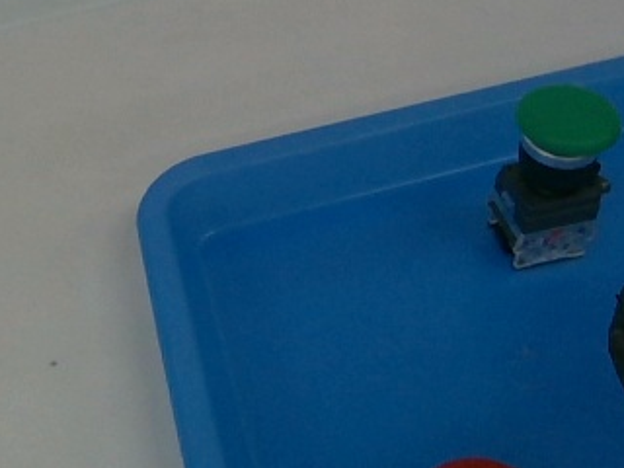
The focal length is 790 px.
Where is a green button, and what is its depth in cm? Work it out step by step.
Pixel: (564, 119)
Endpoints: (517, 121), (619, 121)
Size in pixels = 619 − 517 = 102 px
True size ≈ 3.7 cm
Depth = focal length × true size ÷ size in pixels = 790 × 3.7 ÷ 102 = 28.7 cm
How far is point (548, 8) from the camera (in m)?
0.48
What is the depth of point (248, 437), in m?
0.29
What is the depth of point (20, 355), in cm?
33.3
